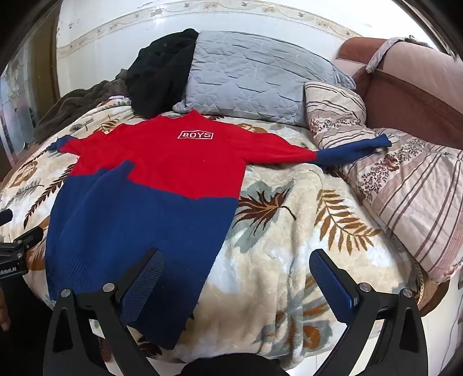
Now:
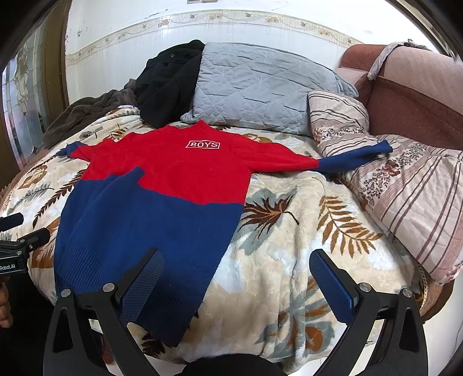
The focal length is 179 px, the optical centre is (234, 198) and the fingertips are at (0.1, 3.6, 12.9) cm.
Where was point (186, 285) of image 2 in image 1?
[181, 286]
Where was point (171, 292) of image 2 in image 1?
[165, 294]
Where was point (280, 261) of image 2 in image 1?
[277, 259]
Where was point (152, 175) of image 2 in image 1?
[143, 168]
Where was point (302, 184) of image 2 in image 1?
[299, 177]
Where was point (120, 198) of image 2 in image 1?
[109, 194]
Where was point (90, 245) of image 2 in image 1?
[80, 246]
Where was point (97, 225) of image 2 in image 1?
[86, 224]
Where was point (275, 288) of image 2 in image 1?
[272, 288]
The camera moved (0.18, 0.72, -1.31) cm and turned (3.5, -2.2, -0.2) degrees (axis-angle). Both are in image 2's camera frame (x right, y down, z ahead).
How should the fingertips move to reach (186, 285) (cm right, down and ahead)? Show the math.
In image 1: (181, 286)
Lens distortion: large, but it mostly cancels out here
Without the rotation = (181, 286) rotated by (-3.5, 2.2, 0.2) degrees = (186, 299)
Shift in y = 299 - 285 = 14 px
Pixels from centre = 299 - 198 = 101 px
Depth = (focal length · move down - pixels from centre · move ahead) / shift = (179 · 0.72 - 101 · (-1.31)) / 14 = (128.88 - (-132.31)) / 14 = 261.19 / 14 = 18.7 cm
Right of the camera ≈ -5.6 cm
Down from the camera ≈ 10.4 cm
Offset = (right, down, depth) - fingertips = (-5.6, 10.4, 18.7) - (0.1, 3.6, 12.9) = (-5.7, 6.8, 5.8) cm
Would the fingertips close on that exact spot? no
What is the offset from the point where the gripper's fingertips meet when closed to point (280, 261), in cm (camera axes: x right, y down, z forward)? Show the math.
In image 1: (277, 259)
Lens distortion: small
Without the rotation = (277, 259) rotated by (-3.5, 2.2, 0.2) degrees = (285, 272)
Shift in y = 272 - 261 = 11 px
Pixels from centre = 272 - 198 = 74 px
Depth = (focal length · move down - pixels from centre · move ahead) / shift = (179 · 0.72 - 74 · (-1.31)) / 11 = (128.88 - (-96.94)) / 11 = 225.82 / 11 = 20.5 cm
Right of the camera ≈ 5.6 cm
Down from the camera ≈ 7.8 cm
Offset = (right, down, depth) - fingertips = (5.6, 7.8, 20.5) - (0.1, 3.6, 12.9) = (5.5, 4.2, 7.6) cm
Would the fingertips close on that exact spot? no
